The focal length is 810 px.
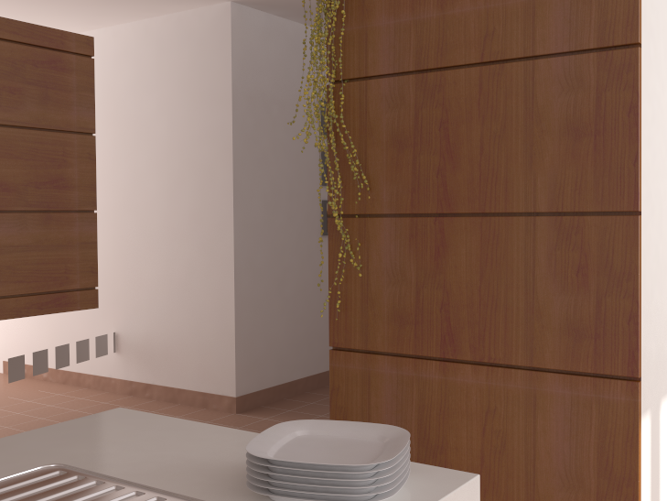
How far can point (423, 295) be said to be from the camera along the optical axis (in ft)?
7.49

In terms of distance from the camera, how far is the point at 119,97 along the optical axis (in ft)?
17.8

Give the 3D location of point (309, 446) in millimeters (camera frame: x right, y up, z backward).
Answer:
(-36, -294, -1223)

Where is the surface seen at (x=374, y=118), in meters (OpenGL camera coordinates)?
(0.12, 0.38, -2.35)

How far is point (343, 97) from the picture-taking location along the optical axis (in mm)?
2347

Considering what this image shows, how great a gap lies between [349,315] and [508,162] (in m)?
0.66

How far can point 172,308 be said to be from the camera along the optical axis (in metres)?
5.23

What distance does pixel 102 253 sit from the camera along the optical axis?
5581 millimetres

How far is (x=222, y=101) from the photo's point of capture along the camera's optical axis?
4.92 meters

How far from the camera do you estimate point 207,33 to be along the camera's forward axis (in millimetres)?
4967

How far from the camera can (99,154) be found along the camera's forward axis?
18.3 ft

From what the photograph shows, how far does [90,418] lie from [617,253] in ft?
4.18

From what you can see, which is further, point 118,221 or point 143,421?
point 118,221

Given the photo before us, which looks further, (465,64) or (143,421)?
(465,64)

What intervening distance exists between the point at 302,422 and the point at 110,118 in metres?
4.58

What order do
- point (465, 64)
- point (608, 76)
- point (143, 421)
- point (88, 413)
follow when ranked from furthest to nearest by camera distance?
point (88, 413), point (465, 64), point (608, 76), point (143, 421)

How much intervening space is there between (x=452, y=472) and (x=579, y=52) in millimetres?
1208

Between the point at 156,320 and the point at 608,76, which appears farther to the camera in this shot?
the point at 156,320

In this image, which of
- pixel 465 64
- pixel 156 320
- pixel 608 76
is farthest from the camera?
pixel 156 320

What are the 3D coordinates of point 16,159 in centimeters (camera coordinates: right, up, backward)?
(-128, 36, -324)

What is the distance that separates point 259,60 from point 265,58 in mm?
71

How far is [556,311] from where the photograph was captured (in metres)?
2.07

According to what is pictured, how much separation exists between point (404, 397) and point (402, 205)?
546 millimetres
